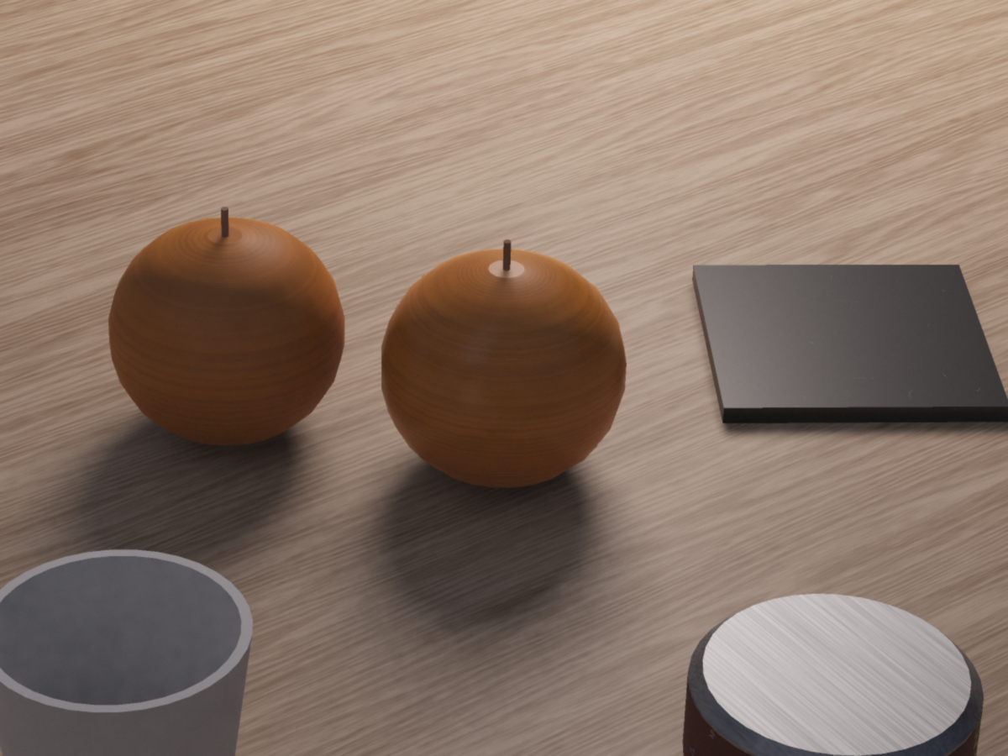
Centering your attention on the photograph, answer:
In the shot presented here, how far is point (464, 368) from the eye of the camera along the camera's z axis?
992 millimetres

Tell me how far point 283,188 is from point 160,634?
1.254 ft

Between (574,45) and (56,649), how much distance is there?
0.54 m

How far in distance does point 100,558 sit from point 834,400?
0.32m

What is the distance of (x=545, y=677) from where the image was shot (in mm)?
949

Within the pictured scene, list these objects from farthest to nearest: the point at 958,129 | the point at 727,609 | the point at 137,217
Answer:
the point at 958,129 > the point at 137,217 > the point at 727,609

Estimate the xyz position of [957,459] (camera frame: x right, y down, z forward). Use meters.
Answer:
(0.154, 0.028, 1.060)

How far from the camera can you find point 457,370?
3.258 feet

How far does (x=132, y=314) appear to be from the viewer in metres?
1.02

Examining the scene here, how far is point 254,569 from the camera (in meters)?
0.99

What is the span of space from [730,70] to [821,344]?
0.23 m

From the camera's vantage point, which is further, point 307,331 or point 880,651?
point 307,331

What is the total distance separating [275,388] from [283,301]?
0.03 meters

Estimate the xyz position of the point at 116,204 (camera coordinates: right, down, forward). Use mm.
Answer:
(-149, -67, 1197)

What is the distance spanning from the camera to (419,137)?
1.25m

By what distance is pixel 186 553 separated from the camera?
3.278 feet

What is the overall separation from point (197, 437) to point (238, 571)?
61 mm

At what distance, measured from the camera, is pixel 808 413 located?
1.07 m

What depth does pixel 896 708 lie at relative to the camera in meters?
0.88

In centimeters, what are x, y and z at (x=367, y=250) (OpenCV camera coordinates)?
(-5.1, -4.8, 117.2)

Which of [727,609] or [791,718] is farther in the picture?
[727,609]

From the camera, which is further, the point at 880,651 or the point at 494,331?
the point at 494,331

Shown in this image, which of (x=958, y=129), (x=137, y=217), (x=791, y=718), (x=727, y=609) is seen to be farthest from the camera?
(x=958, y=129)
